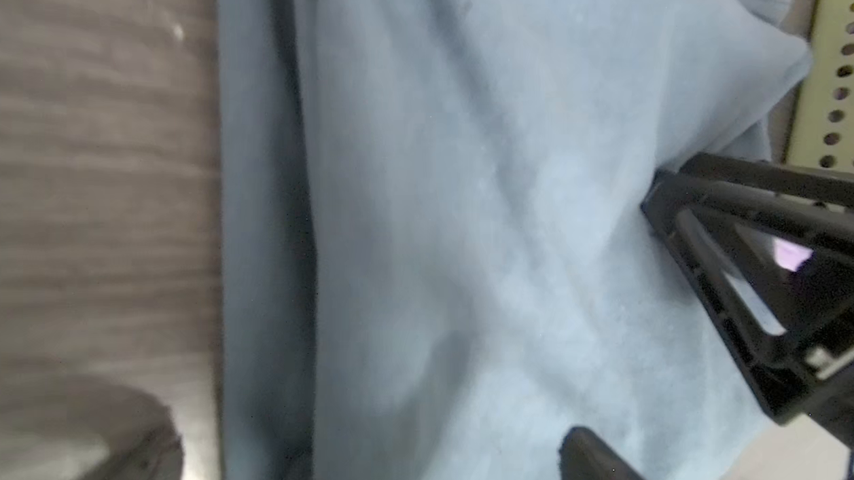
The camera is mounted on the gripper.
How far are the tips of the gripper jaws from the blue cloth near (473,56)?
Around 3.3 in, I'd say.
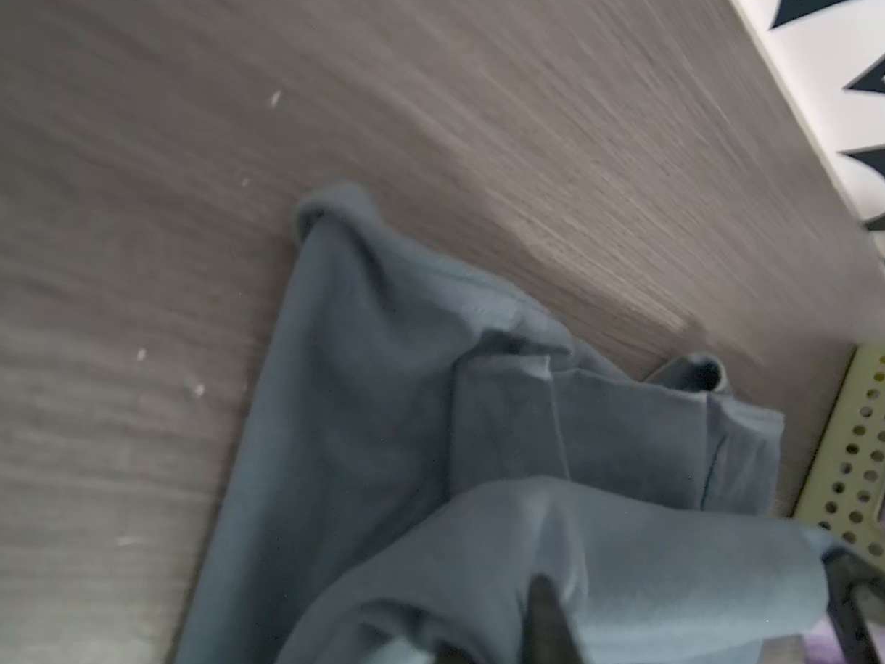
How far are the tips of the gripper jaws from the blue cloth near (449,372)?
Around 3.0 in, I'd say.
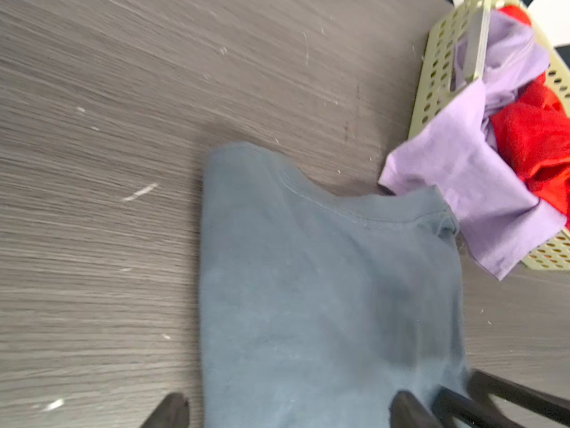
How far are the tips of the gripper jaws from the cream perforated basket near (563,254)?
Around 17.4 in, I'd say.
